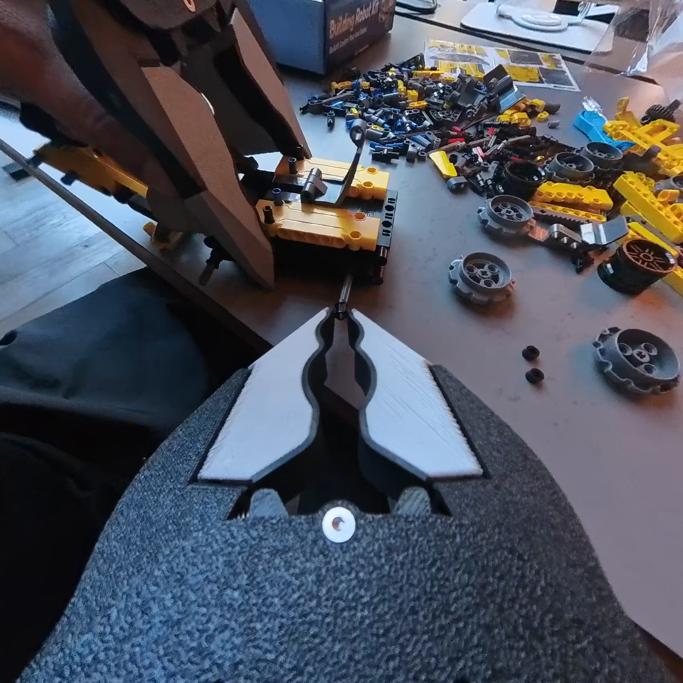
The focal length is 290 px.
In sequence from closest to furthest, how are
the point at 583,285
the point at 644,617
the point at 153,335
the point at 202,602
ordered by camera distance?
1. the point at 202,602
2. the point at 644,617
3. the point at 583,285
4. the point at 153,335

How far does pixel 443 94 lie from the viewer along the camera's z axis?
12.29 inches

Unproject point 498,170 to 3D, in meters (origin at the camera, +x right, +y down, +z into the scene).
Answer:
(0.133, -0.145, 0.243)

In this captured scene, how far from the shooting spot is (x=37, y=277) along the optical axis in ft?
3.38

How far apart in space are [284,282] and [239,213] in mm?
51

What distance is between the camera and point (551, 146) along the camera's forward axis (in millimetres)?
267

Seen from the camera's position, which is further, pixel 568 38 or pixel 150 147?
pixel 568 38

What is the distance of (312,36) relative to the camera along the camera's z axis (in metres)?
0.30

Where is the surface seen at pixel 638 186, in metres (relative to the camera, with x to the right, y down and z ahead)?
(0.231, -0.120, 0.223)

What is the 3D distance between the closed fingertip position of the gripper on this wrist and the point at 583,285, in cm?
16.6

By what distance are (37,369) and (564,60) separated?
715 mm

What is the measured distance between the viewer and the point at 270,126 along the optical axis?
0.18 metres

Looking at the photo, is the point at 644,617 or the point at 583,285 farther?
the point at 583,285

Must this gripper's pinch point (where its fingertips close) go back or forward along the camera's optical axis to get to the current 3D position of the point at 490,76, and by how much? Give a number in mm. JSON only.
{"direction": "forward", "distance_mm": 162}

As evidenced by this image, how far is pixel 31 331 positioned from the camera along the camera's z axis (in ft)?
0.82

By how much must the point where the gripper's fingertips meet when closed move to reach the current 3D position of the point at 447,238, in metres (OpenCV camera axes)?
(0.077, -0.061, 0.055)

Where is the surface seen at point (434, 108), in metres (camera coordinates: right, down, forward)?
(0.096, -0.240, 0.295)

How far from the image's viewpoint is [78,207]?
0.747 ft

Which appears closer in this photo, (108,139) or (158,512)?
(158,512)

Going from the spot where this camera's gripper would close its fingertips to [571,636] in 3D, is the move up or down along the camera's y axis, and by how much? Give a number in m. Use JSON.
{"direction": "down", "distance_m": 0.055}

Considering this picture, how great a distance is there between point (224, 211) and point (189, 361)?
158 mm

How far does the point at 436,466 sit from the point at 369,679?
1.48 inches

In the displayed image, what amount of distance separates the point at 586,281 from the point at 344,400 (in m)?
0.18

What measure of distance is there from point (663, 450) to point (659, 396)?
0.03 metres

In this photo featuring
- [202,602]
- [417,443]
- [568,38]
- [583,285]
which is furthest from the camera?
[568,38]

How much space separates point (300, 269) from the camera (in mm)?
185

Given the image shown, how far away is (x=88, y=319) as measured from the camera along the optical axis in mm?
260
